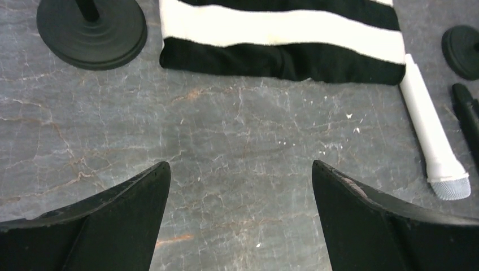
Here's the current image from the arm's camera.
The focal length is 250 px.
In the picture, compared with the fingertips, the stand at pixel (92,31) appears higher.
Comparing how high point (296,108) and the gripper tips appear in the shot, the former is higher.
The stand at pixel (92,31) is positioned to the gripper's left.
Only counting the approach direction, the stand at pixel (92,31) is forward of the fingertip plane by 18.2 cm.
